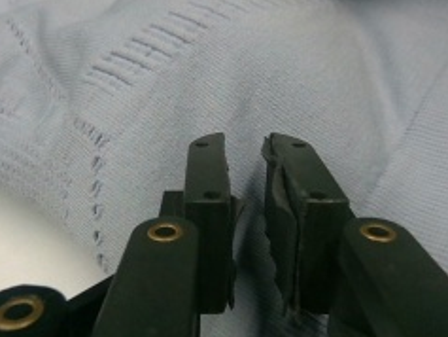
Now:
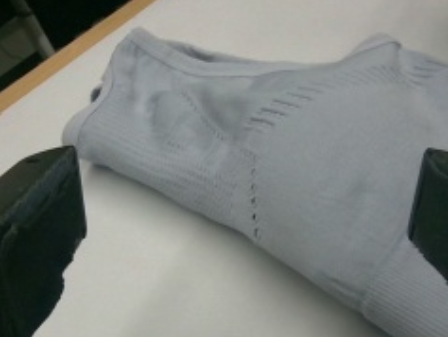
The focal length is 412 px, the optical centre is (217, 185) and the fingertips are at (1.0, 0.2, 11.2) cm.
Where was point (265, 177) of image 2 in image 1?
[114, 172]
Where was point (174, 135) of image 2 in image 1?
out of view
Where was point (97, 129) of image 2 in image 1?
out of view
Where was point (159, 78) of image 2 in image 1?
out of view
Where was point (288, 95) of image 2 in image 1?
[153, 30]
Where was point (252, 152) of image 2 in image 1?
[95, 127]
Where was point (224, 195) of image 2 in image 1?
[57, 196]
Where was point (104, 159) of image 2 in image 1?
out of view
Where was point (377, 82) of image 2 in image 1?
[290, 3]
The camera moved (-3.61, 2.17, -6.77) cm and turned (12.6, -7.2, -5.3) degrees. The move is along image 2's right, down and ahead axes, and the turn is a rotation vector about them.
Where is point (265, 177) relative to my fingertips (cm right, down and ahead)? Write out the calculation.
Match in image 1: (114, 172)
Lens distortion: small
Corrected for the turn = (114, 172) rotated by (-12.6, 7.2, 5.3) degrees = (164, 256)
Parallax in x = 164 - 265 = -101 px
Pixels from centre = 164 - 217 = -53 px
Depth = (focal length * move right - pixels from centre * move ahead) / parallax = (412 * (-3.61) - (-53) * (-6.77)) / (-101) = (-1487.32 - 358.81) / (-101) = -1846.13 / (-101) = 18.3 cm
Right of the camera = (x - centre x) * depth / focal length = (265 - 217) * 18.3 / 412 = 2.1 cm
Down from the camera = (y - centre y) * depth / focal length = (177 - 185) * 18.3 / 412 = -0.4 cm
From the fingertips = (right, down, depth) - fingertips = (2.1, -0.4, 18.3) - (1.0, 0.2, 11.2) = (1.1, -0.6, 7.1) cm
Would the fingertips close on that exact spot? no
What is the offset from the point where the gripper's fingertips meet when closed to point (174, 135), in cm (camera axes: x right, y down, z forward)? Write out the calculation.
Match in image 1: out of view, so can't triangulate
Depth by eye: about 22.9 cm
Right of the camera = (x - centre x) * depth / focal length = (174 - 217) * 22.9 / 412 = -2.4 cm
Down from the camera = (y - centre y) * depth / focal length = (135 - 185) * 22.9 / 412 = -2.8 cm
From the fingertips = (right, down, depth) - fingertips = (-2.4, -2.8, 22.9) - (1.0, 0.2, 11.2) = (-3.4, -3.0, 11.7) cm
Would the fingertips close on that exact spot? no
